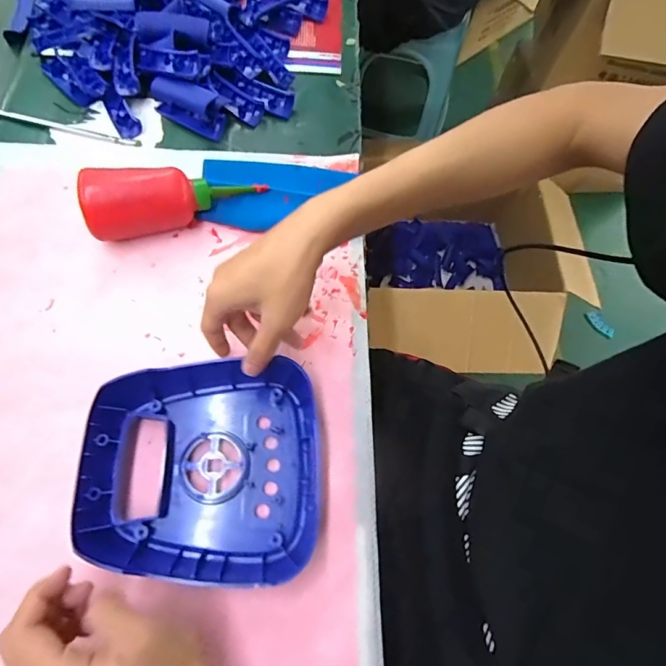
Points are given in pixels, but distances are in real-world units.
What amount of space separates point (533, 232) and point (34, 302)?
1.218 metres

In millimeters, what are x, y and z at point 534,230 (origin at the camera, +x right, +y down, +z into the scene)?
(560, -283, 1248)

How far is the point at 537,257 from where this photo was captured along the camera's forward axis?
1246mm

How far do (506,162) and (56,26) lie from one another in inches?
22.06

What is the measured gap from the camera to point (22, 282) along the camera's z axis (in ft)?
1.351

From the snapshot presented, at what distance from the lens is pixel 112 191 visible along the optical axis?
0.391 meters

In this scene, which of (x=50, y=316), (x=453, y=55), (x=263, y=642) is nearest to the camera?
(x=263, y=642)

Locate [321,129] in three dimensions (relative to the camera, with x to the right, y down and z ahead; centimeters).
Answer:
(-1.4, -23.9, 52.3)

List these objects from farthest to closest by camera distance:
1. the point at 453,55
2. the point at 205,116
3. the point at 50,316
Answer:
the point at 453,55, the point at 205,116, the point at 50,316

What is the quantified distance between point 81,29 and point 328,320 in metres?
0.474

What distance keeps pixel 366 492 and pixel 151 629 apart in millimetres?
179

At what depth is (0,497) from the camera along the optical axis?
34.2cm

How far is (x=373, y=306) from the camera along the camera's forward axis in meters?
0.925

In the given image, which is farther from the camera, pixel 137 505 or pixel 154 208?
pixel 154 208

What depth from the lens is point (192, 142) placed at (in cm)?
50.3

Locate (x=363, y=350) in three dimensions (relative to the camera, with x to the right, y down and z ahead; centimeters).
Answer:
(2.8, 1.7, 41.4)

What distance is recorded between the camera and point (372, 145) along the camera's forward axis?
1.110 metres

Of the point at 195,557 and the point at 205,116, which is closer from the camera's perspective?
the point at 195,557

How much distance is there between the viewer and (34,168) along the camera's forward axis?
468 mm

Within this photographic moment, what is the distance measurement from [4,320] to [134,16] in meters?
0.382

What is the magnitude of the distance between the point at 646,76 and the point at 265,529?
50.11 inches

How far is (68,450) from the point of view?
0.357m

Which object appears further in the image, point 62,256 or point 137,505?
point 62,256
